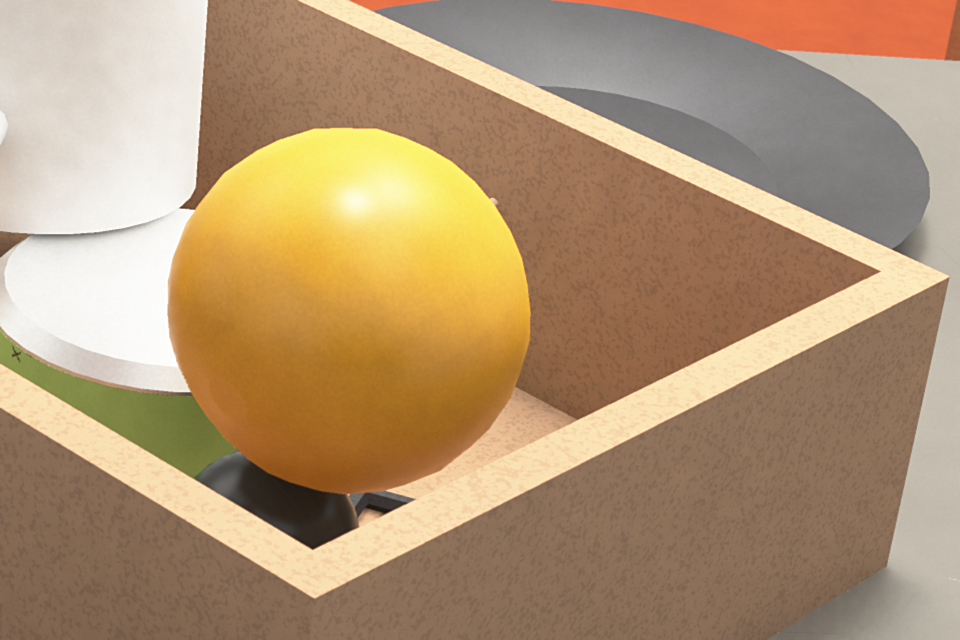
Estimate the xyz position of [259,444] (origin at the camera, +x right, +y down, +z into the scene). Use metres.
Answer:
(-0.043, 0.024, 0.599)

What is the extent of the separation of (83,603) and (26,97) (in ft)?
0.545

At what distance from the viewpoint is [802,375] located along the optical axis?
63.2 centimetres

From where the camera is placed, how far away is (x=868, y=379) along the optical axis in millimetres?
657

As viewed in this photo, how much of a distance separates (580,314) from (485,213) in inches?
5.20

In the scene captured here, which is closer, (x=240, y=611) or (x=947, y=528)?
(x=240, y=611)

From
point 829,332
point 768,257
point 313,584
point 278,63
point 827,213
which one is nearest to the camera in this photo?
point 313,584

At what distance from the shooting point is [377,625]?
1.789 feet

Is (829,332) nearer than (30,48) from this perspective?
Yes

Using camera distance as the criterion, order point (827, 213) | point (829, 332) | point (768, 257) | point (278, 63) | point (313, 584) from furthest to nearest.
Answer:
point (827, 213) → point (278, 63) → point (768, 257) → point (829, 332) → point (313, 584)

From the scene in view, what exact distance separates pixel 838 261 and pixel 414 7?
28.1cm

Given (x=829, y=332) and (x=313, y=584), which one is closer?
(x=313, y=584)

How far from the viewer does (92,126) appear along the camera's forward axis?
27.71 inches

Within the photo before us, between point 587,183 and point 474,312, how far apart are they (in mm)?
132

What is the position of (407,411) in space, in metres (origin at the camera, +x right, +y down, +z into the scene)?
(-0.014, 0.017, 0.586)

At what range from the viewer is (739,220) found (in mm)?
687

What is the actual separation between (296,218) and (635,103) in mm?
336

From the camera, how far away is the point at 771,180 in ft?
2.855

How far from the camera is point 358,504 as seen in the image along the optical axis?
26.96 inches

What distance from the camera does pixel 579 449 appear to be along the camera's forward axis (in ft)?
1.909

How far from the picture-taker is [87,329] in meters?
0.676

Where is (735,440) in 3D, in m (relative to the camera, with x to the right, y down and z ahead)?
(0.052, 0.024, 0.621)
